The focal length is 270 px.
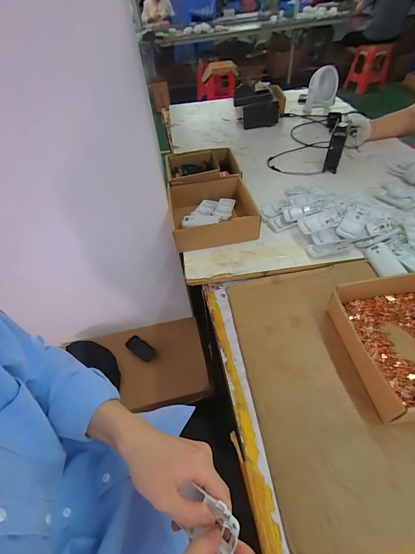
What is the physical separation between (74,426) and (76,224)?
0.487m

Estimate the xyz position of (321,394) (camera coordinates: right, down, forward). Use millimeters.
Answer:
(179, 184, 425)

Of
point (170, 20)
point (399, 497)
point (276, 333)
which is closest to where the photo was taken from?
point (399, 497)

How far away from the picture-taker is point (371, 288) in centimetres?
48.5

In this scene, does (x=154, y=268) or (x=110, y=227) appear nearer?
(x=110, y=227)

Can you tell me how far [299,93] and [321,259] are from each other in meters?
0.923

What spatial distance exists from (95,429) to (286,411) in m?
0.273

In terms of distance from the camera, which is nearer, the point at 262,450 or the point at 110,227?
the point at 262,450

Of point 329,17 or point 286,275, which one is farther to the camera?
point 329,17

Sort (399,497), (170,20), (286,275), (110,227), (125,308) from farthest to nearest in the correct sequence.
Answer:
(170,20), (125,308), (110,227), (286,275), (399,497)

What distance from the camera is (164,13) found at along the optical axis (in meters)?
2.053

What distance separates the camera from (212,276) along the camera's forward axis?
58.0cm

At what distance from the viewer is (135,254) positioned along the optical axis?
29.16 inches

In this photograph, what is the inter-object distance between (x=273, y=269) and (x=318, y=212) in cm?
18.3

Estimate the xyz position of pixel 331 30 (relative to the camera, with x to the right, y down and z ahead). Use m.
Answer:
(0.934, -1.861, 2.050)

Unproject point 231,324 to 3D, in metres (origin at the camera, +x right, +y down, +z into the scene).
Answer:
(0.048, 0.094, 0.534)

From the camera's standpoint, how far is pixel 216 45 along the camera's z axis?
6.092 ft

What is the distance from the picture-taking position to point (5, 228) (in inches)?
26.42

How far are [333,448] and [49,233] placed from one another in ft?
2.450

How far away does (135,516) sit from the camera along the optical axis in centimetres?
36.4

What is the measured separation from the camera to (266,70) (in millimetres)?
2355

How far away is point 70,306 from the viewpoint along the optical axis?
0.822 meters

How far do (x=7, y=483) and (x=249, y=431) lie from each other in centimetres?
29.3
